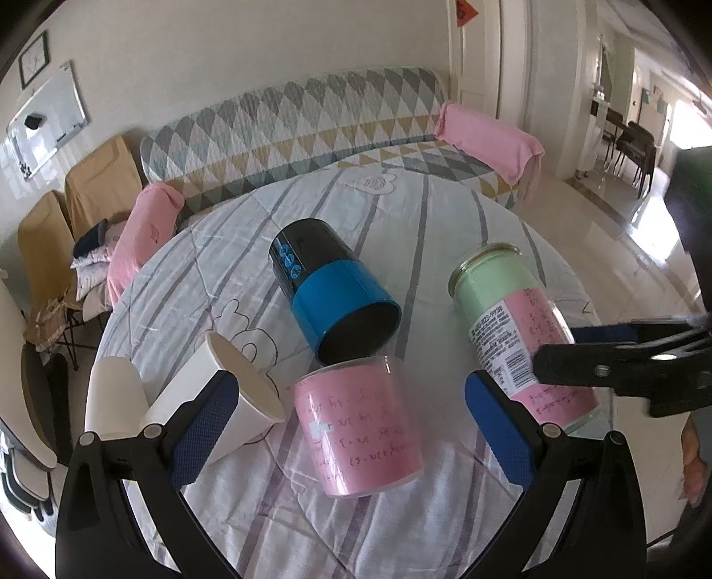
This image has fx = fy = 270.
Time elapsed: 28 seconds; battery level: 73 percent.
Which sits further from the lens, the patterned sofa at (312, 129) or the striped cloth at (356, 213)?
The patterned sofa
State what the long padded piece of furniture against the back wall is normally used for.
Sitting on
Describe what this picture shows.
A gripper reaches over a table with a striped cloth holding several cups and cylindrical containers, with a patterned sofa and chairs in the room behind.
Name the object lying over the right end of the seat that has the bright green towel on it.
The towel there is pink, not green.
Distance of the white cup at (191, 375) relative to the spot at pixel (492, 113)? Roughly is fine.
2.86 m
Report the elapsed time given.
28 seconds
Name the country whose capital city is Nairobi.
Kenya
